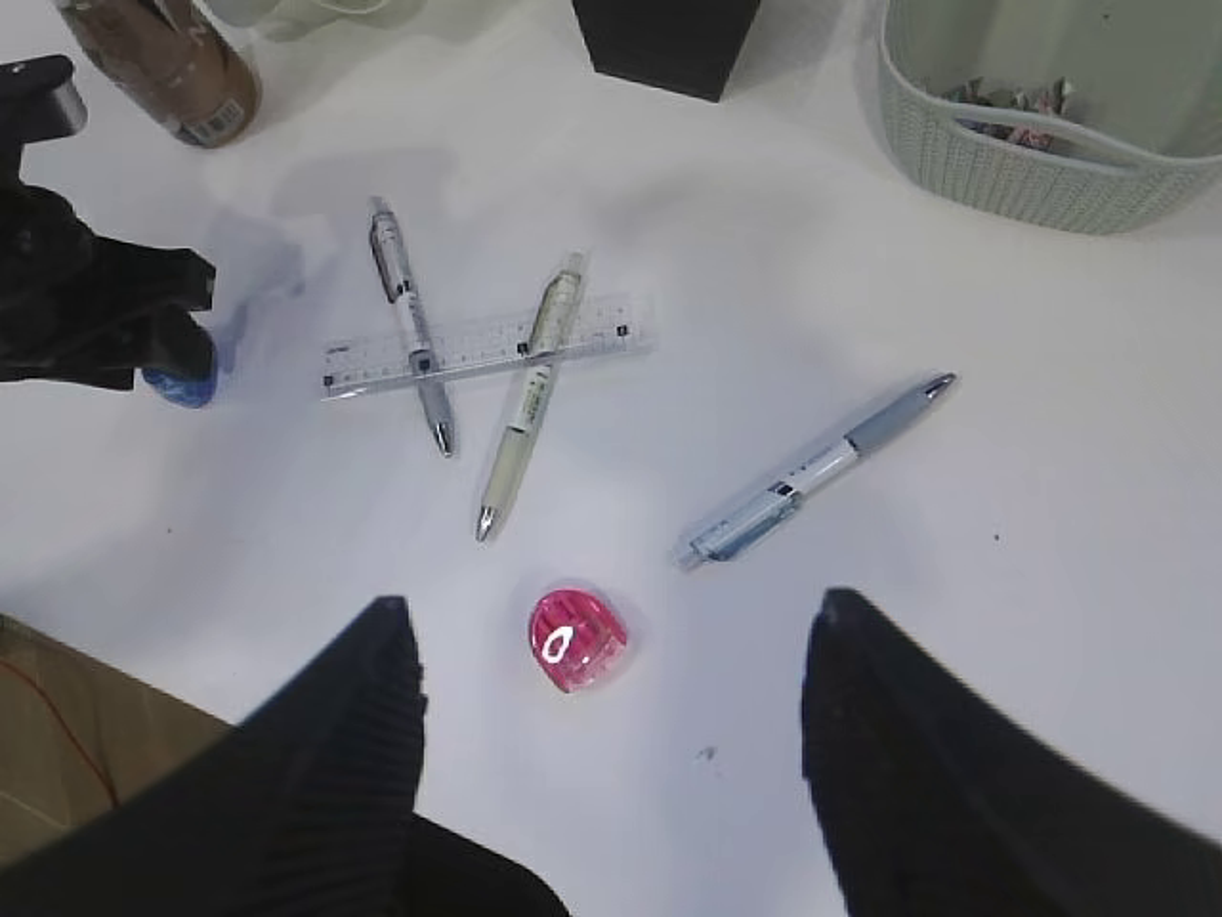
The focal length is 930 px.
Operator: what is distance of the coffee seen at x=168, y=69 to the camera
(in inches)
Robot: 18.7 in
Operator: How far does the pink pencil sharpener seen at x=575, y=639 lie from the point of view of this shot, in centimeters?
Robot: 40.4 cm
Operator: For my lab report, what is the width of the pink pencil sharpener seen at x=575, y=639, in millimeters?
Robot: 41 mm
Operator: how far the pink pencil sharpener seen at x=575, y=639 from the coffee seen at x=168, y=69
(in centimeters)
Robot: 34.9 cm
